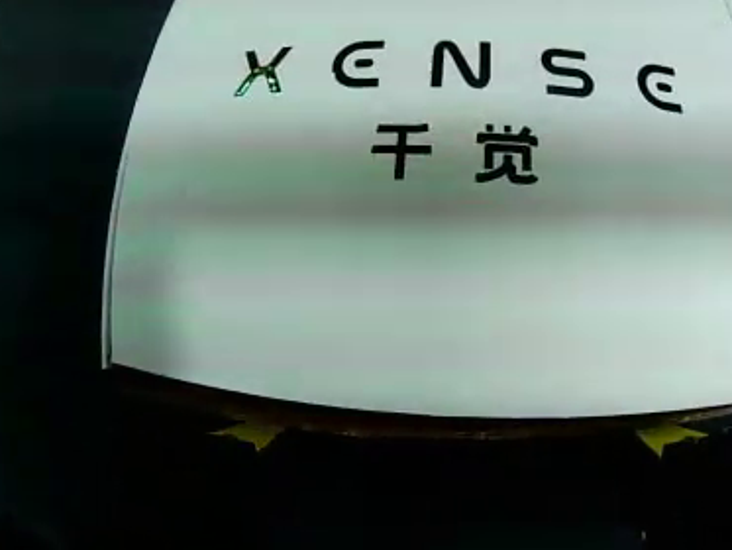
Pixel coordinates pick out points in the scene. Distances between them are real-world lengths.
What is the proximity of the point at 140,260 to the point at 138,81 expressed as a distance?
0.127 metres

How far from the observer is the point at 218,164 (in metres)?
0.097

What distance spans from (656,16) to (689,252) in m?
0.068

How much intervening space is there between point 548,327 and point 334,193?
54 mm

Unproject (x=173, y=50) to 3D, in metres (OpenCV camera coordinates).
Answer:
(-0.064, -0.068, 0.107)

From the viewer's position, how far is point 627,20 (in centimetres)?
7.9

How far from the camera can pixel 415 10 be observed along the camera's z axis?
90mm

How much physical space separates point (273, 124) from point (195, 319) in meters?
0.050

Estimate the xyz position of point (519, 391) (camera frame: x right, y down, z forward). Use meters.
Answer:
(0.031, 0.024, 0.078)

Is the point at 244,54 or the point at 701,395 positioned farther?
the point at 244,54

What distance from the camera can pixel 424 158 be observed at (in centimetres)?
8.6

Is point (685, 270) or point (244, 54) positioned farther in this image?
point (244, 54)

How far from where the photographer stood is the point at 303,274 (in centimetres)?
8.9

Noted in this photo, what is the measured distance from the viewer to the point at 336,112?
9.2cm

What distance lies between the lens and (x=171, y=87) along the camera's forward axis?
0.104m

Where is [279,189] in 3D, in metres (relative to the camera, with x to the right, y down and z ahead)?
(-0.020, -0.019, 0.092)

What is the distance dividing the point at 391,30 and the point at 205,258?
0.071 meters

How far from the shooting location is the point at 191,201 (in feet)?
0.319

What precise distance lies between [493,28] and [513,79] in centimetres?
1.6

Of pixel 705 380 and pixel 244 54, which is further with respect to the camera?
pixel 244 54

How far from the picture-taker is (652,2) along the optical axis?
0.077m
